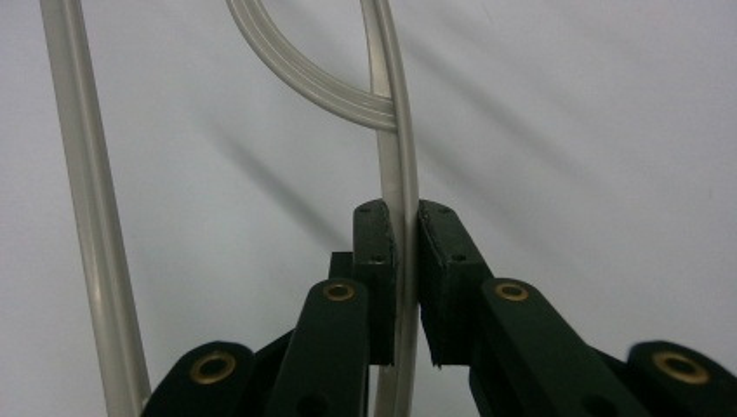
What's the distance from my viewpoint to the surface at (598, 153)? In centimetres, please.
20.0 cm
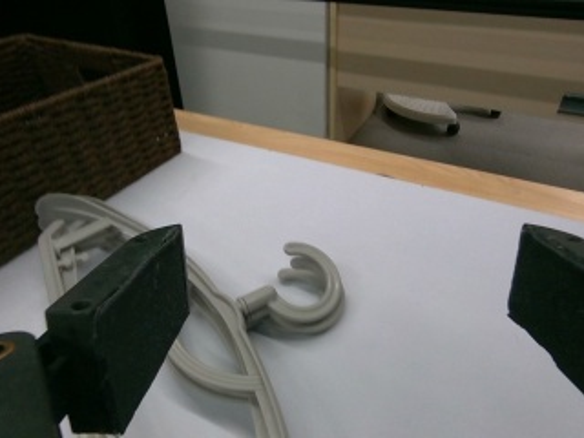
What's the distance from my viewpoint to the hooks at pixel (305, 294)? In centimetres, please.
32.1 cm
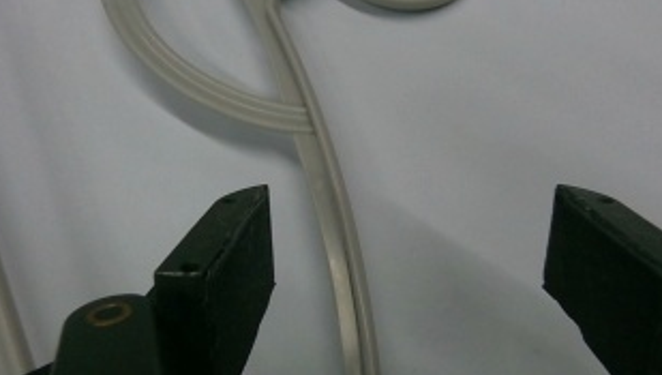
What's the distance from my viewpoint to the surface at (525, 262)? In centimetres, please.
13.0 cm
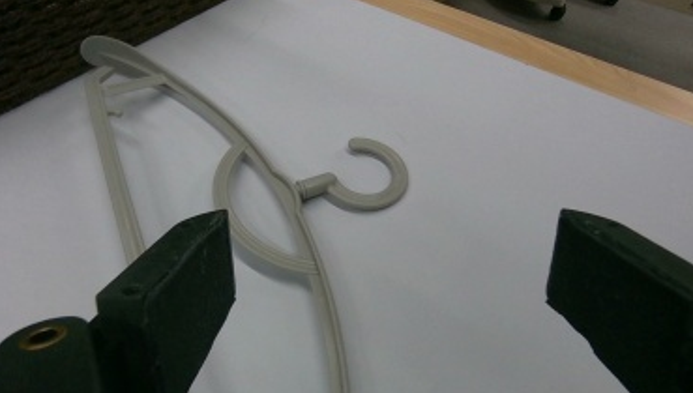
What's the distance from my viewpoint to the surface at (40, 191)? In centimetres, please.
27.1 cm
